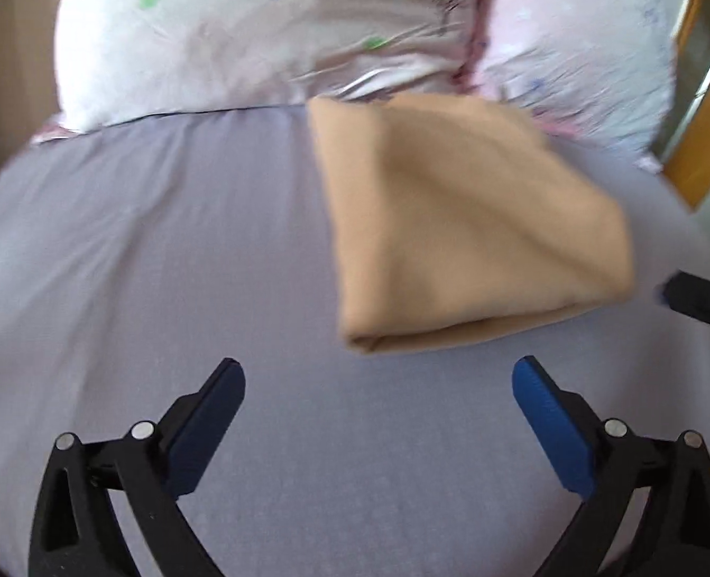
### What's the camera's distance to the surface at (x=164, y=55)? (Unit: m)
approximately 0.220 meters

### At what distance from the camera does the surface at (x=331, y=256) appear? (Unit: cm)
approximately 19.5 centimeters

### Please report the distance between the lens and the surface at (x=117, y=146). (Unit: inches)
approximately 10.0 inches

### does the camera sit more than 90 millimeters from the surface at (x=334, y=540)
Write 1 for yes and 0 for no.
1

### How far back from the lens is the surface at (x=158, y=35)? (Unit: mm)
approximately 201 millimeters

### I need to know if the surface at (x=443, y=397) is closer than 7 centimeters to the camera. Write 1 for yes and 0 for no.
0

